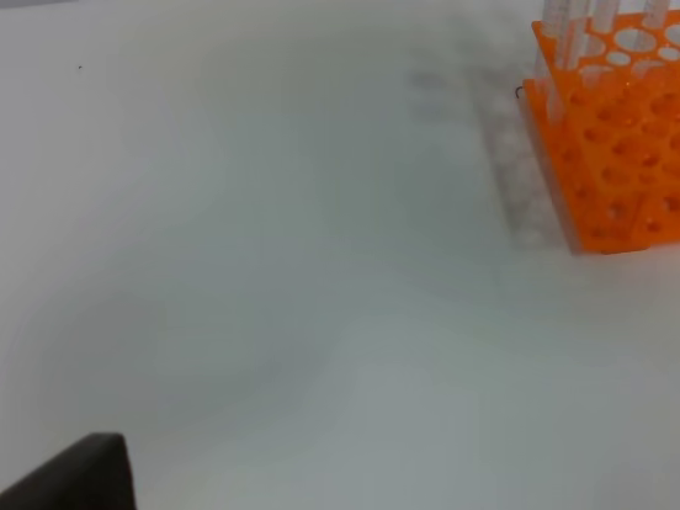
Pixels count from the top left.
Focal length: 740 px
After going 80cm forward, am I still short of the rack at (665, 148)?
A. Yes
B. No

B. No

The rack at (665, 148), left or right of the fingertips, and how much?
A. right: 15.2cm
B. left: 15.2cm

A. right: 15.2cm

